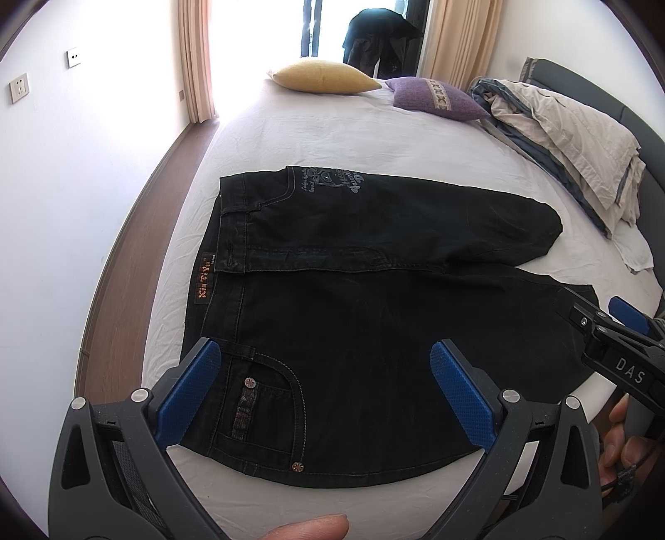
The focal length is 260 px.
Q: Checking: how far is pixel column 243, row 290 from my camera right now? Report lengths in metres.
A: 0.270
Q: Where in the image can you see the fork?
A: Not in frame
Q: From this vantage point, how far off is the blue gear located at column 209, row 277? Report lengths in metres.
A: Not in this picture
Q: Which one is more in the foreground, pixel column 521, row 244 or pixel column 419, row 173?
A: pixel column 521, row 244
Q: Where in the image do you see a white bed, and how far from the camera (in metres)?
A: column 333, row 137, 0.561 metres
